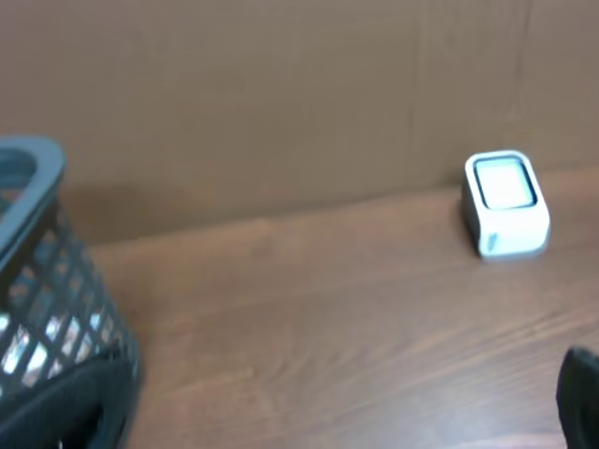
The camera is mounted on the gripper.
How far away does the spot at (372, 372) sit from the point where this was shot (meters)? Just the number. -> 0.447
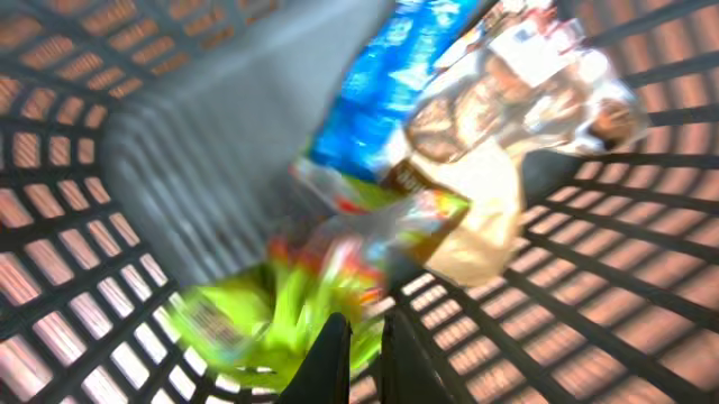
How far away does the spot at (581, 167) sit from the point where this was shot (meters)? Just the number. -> 0.307
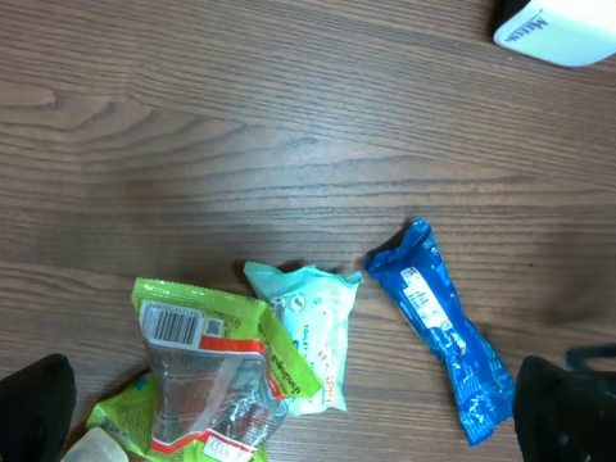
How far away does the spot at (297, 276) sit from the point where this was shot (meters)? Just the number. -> 0.293
